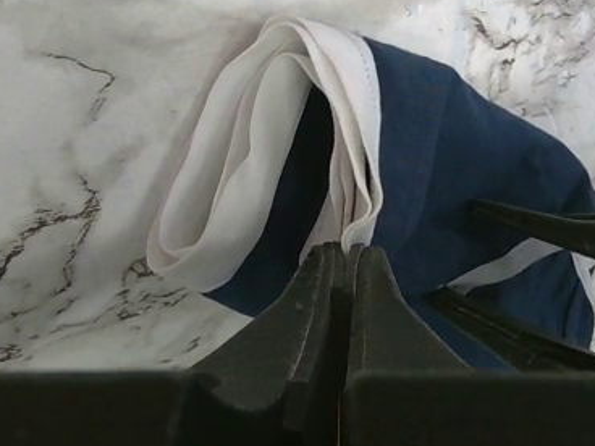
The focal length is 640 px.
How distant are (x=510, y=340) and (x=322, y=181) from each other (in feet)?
0.248

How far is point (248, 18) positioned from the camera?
15.3cm

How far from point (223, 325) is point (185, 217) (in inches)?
1.51

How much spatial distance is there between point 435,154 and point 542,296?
118 mm

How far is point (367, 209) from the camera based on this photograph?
14.5cm

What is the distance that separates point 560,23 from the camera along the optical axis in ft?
0.736

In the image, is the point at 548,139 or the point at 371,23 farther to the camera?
the point at 548,139

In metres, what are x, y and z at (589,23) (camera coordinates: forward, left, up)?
(0.235, -0.116, 0.079)

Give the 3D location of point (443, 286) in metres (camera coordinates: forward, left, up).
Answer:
(0.212, -0.050, -0.022)

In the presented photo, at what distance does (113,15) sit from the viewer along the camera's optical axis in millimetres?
136

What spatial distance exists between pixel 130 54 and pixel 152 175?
0.029m

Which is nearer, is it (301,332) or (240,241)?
(301,332)

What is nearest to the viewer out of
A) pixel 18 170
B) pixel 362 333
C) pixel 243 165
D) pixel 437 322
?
pixel 362 333

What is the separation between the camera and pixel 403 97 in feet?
0.542

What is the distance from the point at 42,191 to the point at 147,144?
24 mm

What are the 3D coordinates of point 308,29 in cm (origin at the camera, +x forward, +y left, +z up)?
(14.6, -0.2, 4.5)

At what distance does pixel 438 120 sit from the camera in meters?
0.176

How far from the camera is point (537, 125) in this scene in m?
0.238

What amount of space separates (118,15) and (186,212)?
0.158 feet

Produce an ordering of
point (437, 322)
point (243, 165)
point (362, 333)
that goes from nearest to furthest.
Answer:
point (362, 333)
point (243, 165)
point (437, 322)

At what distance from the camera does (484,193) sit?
0.681 ft

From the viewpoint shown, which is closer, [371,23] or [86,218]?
[86,218]

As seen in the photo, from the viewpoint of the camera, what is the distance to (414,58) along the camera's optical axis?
0.169 metres
